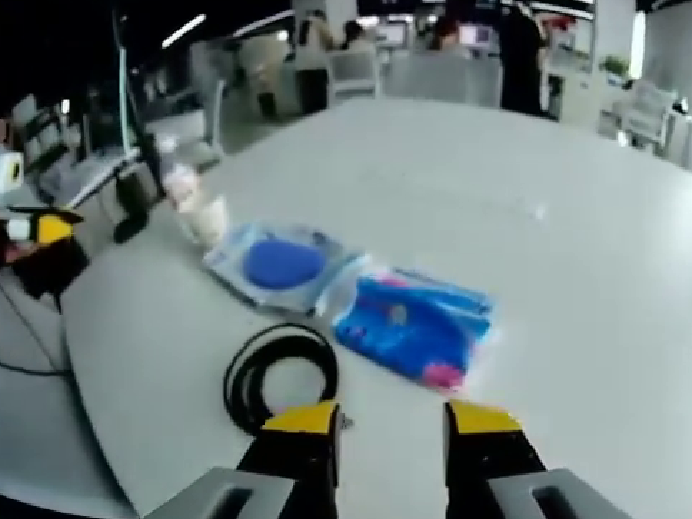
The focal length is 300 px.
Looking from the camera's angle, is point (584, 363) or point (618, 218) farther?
point (618, 218)

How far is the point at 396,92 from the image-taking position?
1.017 metres

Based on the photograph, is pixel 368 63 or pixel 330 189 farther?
pixel 368 63

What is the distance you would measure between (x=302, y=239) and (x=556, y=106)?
3.052 m

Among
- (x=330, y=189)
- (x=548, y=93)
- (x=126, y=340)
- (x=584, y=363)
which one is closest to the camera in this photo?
(x=584, y=363)

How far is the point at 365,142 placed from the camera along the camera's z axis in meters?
0.661

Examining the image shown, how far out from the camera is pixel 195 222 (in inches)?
14.85

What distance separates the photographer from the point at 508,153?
1.758 feet

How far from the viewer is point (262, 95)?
3670 millimetres

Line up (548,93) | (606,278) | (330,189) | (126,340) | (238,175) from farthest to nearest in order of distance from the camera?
1. (548,93)
2. (238,175)
3. (330,189)
4. (126,340)
5. (606,278)

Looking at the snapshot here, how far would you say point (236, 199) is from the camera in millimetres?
546

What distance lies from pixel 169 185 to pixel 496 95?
998mm

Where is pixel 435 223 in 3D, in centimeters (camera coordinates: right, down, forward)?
(11.9, -4.9, 39.1)

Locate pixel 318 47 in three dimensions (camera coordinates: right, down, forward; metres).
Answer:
(-0.369, -2.257, 2.663)

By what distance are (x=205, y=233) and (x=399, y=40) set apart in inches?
135.68

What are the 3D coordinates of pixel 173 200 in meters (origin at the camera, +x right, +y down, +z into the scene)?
(-0.262, -0.088, 0.399)

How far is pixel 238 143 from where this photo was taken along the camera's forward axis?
10.222ft

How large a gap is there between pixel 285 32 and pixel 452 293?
431.0cm

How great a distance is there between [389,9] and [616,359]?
3755mm

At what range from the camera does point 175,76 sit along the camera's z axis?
10.918ft

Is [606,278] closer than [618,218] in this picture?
Yes

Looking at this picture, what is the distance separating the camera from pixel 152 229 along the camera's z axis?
54.1 cm

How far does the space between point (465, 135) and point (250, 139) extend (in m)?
3.045
